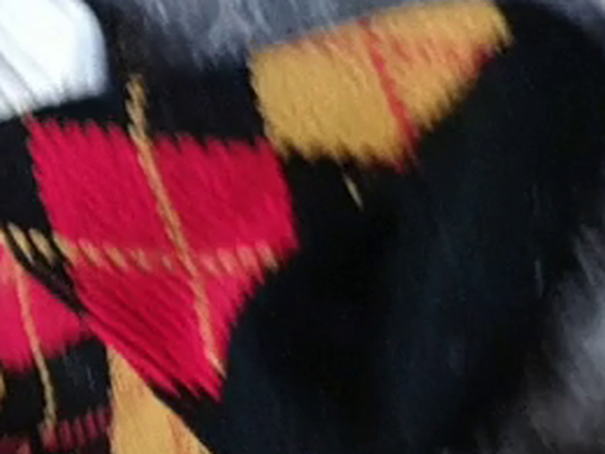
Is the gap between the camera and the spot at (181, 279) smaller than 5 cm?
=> No
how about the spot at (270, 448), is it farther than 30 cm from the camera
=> No
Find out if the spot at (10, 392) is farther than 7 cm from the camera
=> Yes
